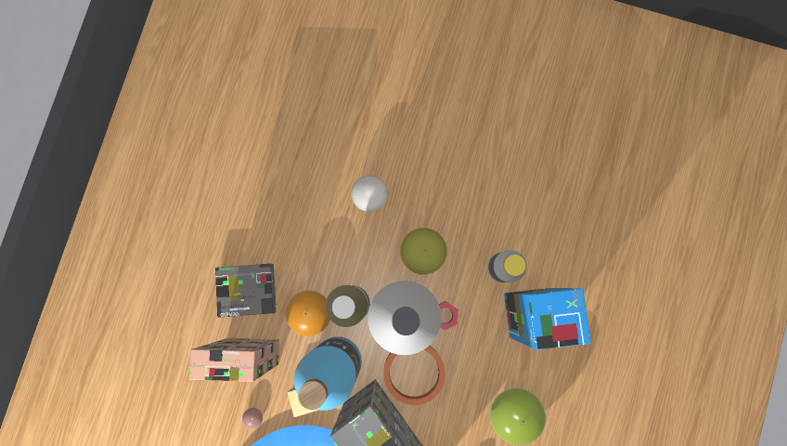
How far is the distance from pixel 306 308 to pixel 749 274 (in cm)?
69.4

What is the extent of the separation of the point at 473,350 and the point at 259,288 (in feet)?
1.133

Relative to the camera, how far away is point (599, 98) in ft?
3.286

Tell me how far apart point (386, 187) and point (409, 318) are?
336mm

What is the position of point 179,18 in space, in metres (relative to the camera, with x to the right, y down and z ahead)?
(-0.353, -0.337, 1.015)

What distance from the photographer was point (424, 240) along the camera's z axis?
2.998ft

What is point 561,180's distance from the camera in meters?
0.988

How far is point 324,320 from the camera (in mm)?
914

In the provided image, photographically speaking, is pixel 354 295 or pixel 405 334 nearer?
pixel 405 334

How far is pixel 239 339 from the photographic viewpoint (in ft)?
3.100

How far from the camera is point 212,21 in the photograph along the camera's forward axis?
101.5 cm

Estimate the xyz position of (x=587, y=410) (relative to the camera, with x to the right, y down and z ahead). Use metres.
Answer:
(0.300, 0.289, 0.951)

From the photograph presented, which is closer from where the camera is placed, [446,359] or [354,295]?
[354,295]

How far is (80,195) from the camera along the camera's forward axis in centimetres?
97.5

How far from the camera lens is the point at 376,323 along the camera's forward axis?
2.348ft

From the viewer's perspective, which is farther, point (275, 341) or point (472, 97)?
point (472, 97)

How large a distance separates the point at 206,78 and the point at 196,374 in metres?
0.485
